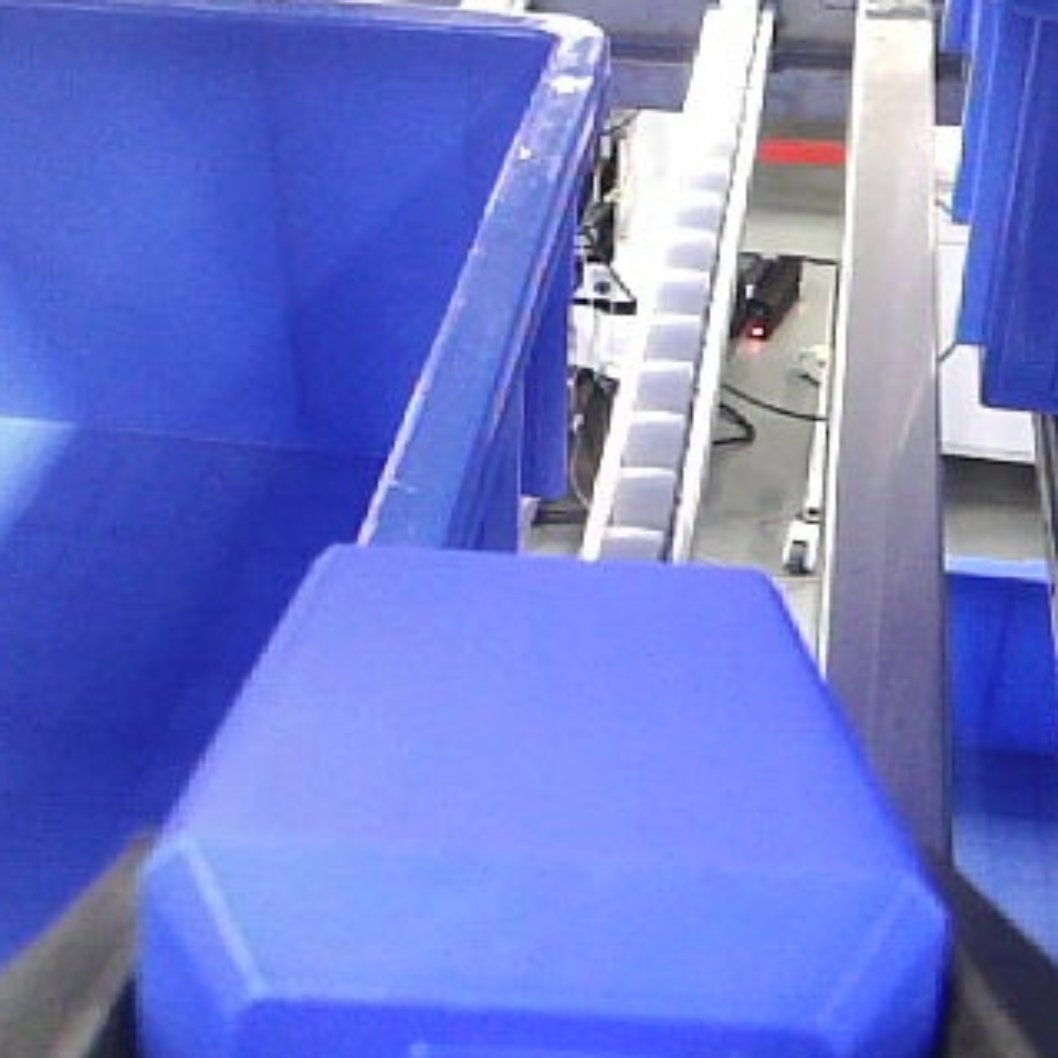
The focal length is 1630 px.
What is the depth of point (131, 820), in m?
0.467
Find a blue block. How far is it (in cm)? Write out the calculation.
Location: (545, 923)
Edges: (144, 973), (940, 973)
Apparent span = 940 - 144 = 796 px
Physical span: about 4.2 cm
Distance = focal length * physical span / apparent span = 1630 * 4.2 / 796 = 8.6 cm
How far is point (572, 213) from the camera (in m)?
0.454
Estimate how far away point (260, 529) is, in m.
0.568
